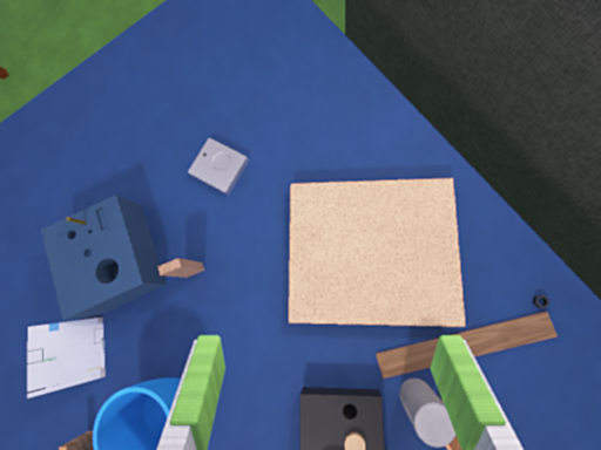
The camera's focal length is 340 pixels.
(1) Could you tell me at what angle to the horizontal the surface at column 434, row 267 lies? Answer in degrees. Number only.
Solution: 0
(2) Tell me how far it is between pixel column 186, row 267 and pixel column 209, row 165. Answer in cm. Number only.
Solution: 14.1
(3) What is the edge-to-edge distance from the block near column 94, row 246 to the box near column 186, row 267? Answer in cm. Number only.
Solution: 2.8
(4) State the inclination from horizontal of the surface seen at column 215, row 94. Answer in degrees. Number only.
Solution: 0
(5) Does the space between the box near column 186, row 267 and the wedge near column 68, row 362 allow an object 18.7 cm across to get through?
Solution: no
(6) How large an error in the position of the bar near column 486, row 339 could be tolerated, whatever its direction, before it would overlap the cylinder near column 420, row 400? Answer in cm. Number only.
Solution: 0.7
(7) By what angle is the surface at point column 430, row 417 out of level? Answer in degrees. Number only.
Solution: 0
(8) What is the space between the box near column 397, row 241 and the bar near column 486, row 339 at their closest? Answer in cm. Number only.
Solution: 0.8
